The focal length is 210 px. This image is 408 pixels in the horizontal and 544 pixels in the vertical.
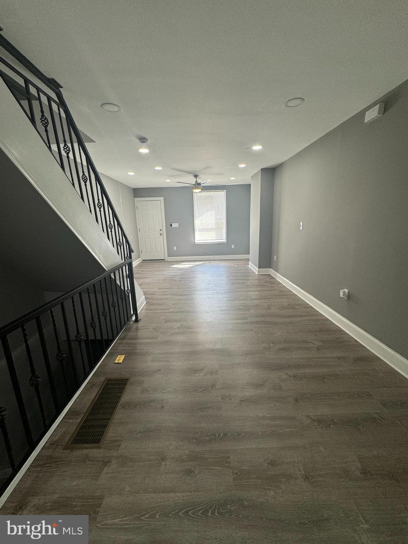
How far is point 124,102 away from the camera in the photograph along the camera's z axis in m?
2.06

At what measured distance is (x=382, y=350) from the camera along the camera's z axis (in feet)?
7.22

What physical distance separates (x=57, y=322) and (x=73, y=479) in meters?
3.18

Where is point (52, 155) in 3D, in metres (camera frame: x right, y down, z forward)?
(-1.15, -0.88, 1.61)

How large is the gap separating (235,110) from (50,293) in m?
3.72

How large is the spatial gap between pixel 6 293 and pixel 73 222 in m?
1.89

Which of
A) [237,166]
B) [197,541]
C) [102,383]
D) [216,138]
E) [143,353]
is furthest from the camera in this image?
[237,166]

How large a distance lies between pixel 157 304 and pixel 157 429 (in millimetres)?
2473

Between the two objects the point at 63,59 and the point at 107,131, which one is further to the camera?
the point at 107,131

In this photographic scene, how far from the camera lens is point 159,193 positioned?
7340mm

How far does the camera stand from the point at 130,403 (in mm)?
1718

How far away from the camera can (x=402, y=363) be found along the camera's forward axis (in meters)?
1.99

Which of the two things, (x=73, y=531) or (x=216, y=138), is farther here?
(x=216, y=138)

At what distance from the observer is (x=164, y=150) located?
11.5 feet

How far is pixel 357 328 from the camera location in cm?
255

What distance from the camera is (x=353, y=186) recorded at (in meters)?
2.57

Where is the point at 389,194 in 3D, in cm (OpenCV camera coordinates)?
(183, -77, 210)

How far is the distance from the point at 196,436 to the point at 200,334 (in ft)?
4.41

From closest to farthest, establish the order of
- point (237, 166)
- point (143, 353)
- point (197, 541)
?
point (197, 541), point (143, 353), point (237, 166)

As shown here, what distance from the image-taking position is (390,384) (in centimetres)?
185

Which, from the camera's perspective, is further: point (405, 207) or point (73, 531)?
point (405, 207)

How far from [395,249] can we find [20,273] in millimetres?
4300

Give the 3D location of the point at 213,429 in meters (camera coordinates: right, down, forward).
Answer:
(0.07, 1.09, 1.47)
